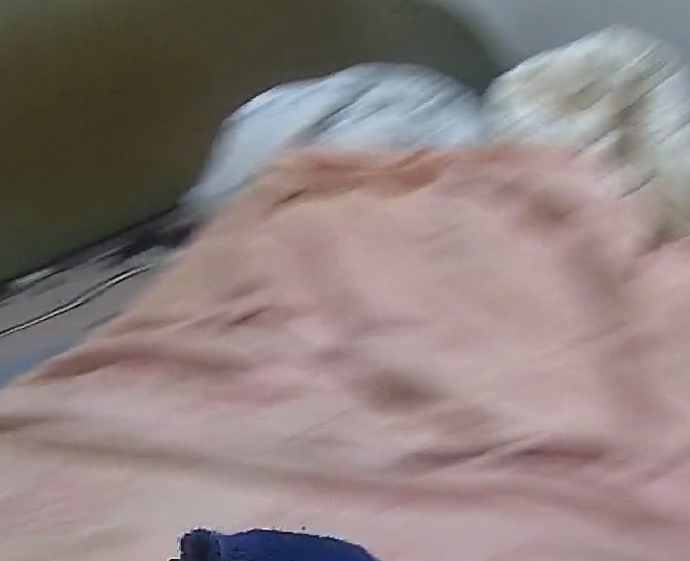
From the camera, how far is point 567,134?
600 mm

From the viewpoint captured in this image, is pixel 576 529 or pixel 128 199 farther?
pixel 128 199

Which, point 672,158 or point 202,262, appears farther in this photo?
point 202,262

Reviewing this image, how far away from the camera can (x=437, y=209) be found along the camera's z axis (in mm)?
621

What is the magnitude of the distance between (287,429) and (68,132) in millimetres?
1217

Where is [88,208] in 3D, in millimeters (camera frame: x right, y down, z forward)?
(-516, -156, 1499)

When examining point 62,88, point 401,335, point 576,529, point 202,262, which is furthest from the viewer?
point 62,88

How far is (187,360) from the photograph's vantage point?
561 millimetres

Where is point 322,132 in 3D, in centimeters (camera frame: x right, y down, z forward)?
(-1.9, -14.4, 73.7)

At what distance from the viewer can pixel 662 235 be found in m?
0.45

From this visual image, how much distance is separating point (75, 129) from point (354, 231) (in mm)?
1038

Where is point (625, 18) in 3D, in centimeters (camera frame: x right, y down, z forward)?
(72.7, -67.4, 177.8)

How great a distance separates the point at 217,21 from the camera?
1627mm

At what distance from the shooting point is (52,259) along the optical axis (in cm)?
146.8

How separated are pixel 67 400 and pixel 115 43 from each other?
1.14m

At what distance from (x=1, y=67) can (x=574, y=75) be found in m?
1.15

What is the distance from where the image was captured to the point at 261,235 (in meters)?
0.68

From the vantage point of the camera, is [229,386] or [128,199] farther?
[128,199]

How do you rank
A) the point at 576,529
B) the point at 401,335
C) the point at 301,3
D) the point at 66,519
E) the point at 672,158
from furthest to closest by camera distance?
the point at 301,3 → the point at 672,158 → the point at 401,335 → the point at 66,519 → the point at 576,529

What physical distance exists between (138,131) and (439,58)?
850 millimetres

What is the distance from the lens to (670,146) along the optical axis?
0.59 metres

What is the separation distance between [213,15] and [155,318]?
45.65 inches

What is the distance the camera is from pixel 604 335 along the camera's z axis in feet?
1.39
